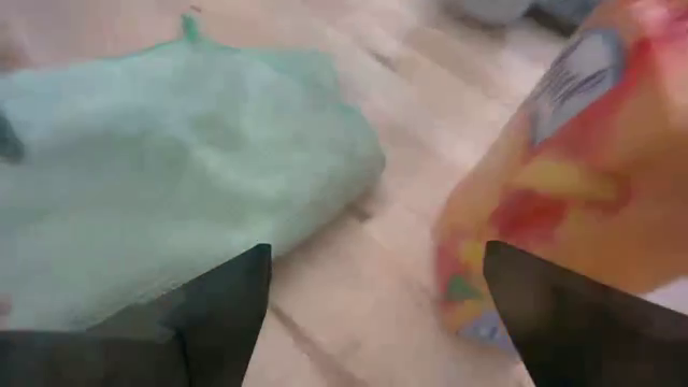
Out of the spot at pixel [386, 57] and the spot at pixel [311, 364], which is closer in?
a. the spot at pixel [386, 57] b. the spot at pixel [311, 364]
=> b
The spot at pixel [202, 232] to the spot at pixel [202, 299], how far?
a. 15.3cm b. 7.6cm c. 10.8cm d. 5.4cm
=> c
how far away is the spot at pixel [304, 172] from the camera in this shot
a. 19.4cm b. 29.6cm
=> a
